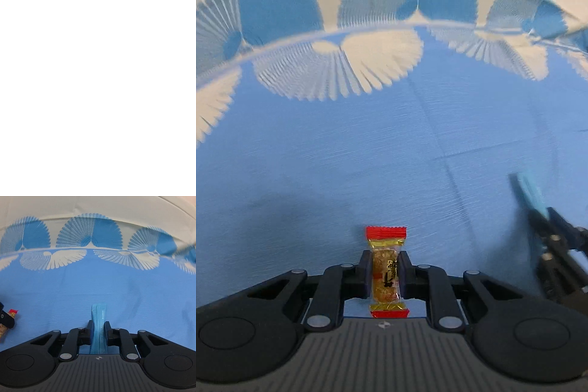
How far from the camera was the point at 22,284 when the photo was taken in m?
0.236

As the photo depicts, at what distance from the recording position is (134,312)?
188 millimetres

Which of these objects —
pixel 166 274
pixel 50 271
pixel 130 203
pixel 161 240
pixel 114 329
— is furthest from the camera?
pixel 161 240

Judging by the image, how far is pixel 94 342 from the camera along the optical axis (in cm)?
12.1

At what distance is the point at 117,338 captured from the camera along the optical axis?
88 millimetres

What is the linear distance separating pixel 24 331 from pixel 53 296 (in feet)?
0.301

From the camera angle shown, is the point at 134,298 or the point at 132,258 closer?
the point at 134,298

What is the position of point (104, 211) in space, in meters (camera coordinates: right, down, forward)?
(0.023, -0.330, 0.363)

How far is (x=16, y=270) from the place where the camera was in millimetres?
289

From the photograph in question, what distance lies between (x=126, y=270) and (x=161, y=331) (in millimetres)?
196

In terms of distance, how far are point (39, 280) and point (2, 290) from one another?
0.359 feet

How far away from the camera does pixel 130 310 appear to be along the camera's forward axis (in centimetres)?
19.3

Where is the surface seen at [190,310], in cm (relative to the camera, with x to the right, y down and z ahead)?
(21.5, 3.7, 19.4)

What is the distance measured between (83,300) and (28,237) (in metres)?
0.391

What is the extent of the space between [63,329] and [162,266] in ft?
1.232

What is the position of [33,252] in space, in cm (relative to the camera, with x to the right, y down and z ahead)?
(-26.1, -16.8, 38.2)

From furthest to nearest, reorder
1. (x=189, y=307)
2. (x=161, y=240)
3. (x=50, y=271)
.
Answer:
(x=161, y=240), (x=50, y=271), (x=189, y=307)

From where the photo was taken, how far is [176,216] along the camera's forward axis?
0.374 meters

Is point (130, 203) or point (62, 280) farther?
point (130, 203)

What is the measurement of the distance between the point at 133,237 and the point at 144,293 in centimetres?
31.2

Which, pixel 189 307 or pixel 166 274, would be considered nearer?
pixel 189 307

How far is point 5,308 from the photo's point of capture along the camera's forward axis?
17.1cm

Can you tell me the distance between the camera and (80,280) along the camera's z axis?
0.843ft
